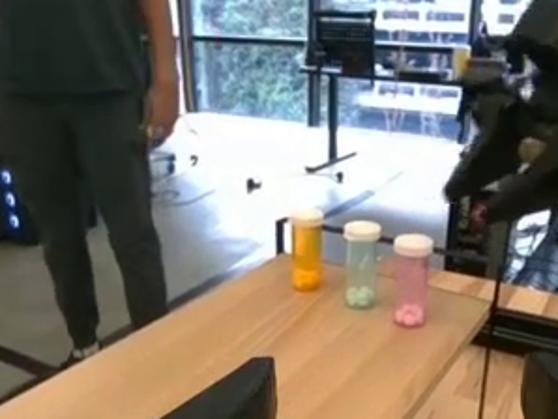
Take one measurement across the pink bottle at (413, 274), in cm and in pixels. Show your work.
Real size ≈ 6.5 cm
Edges: (413, 234), (413, 326)
Size in pixels = 326 - 234 = 92 px
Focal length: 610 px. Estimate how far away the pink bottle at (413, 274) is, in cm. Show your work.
Depth = focal length · real size / size in pixels = 610 · 6.5 / 92 = 43.1 cm
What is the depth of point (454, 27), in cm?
416.9
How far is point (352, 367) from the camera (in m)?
0.38
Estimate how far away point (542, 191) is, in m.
0.39
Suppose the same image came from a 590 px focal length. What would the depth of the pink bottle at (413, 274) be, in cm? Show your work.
Depth = focal length · real size / size in pixels = 590 · 6.5 / 92 = 41.7 cm
